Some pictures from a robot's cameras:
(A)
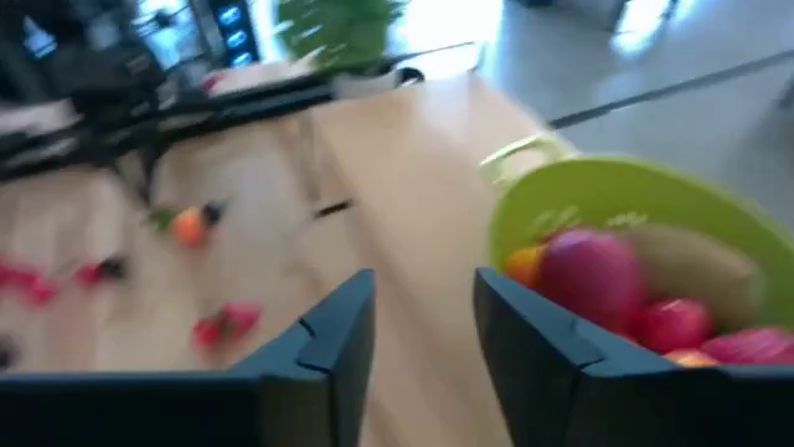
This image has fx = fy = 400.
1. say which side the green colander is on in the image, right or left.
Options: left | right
right
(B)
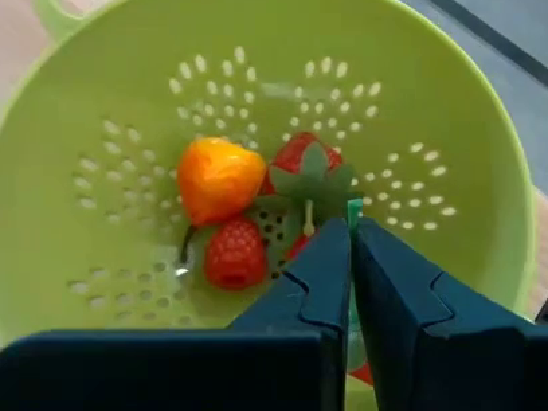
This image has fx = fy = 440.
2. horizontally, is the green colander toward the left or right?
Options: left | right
right
